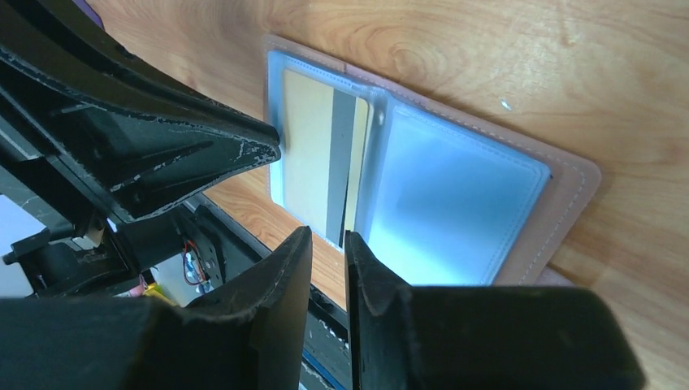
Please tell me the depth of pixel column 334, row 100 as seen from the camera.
153 millimeters
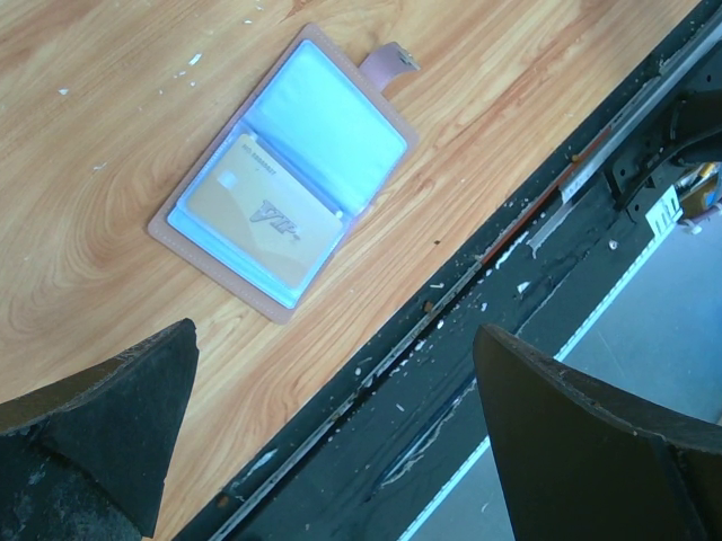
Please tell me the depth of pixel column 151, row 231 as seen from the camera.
268 millimeters
